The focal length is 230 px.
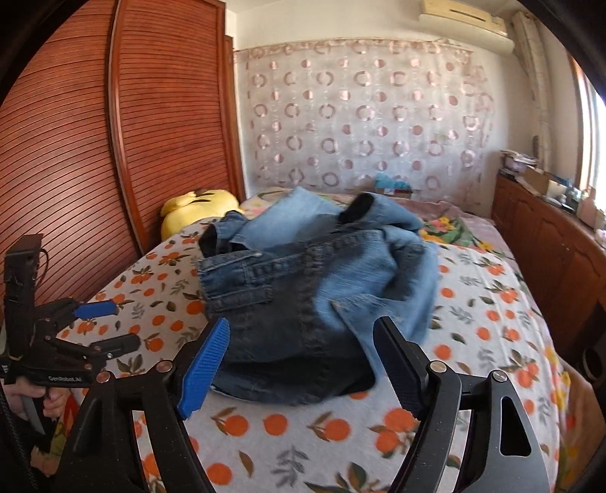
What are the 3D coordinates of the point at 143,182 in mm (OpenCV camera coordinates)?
(-608, -296, 724)

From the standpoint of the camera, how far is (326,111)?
167.7 centimetres

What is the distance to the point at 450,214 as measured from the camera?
39.24 inches

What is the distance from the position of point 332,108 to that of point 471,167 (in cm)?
125.4

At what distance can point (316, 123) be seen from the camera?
5.767 ft

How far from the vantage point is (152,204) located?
2.590 feet

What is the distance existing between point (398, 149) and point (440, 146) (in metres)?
0.363

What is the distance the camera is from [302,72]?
154.2cm

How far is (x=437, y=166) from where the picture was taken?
62.13 inches

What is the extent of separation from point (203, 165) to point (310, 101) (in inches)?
47.79

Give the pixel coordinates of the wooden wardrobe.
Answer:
(76, 152)

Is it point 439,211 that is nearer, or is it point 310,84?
point 439,211

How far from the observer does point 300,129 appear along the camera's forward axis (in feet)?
6.006

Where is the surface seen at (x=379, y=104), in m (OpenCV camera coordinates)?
(0.622, -1.237, 1.514)

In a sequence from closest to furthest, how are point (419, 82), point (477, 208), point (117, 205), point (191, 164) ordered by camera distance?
point (117, 205)
point (191, 164)
point (419, 82)
point (477, 208)

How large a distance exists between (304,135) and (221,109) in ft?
3.170

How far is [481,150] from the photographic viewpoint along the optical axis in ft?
4.413

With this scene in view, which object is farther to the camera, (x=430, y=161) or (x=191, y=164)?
(x=430, y=161)
